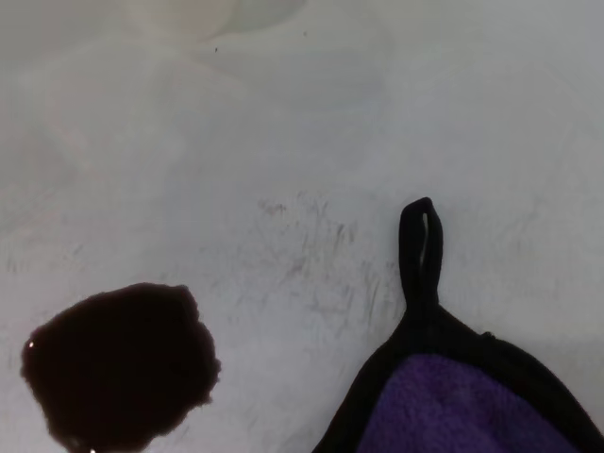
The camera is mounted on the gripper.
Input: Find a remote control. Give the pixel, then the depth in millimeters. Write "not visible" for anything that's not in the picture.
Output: not visible
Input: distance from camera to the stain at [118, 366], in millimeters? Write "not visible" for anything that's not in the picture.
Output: 206mm
